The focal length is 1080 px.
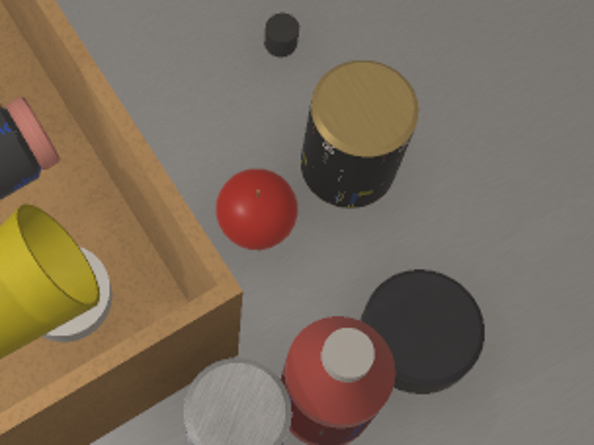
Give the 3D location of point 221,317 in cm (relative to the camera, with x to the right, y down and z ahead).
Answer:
(-4.7, 5.8, 66.7)

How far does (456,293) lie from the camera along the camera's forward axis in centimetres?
79.3

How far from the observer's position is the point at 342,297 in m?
0.82

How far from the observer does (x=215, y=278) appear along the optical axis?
0.64m

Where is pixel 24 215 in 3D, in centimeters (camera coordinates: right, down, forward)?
(-18.2, -0.4, 70.7)

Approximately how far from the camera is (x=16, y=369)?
0.78 m

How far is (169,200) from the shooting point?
65.8cm

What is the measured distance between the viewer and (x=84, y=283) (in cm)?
72.8

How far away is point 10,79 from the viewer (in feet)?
2.82

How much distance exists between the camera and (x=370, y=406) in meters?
0.68

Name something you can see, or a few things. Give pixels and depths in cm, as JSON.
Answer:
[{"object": "can", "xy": [426, 328], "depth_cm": 78.2}, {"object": "cup", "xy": [16, 289], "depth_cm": 66.4}]
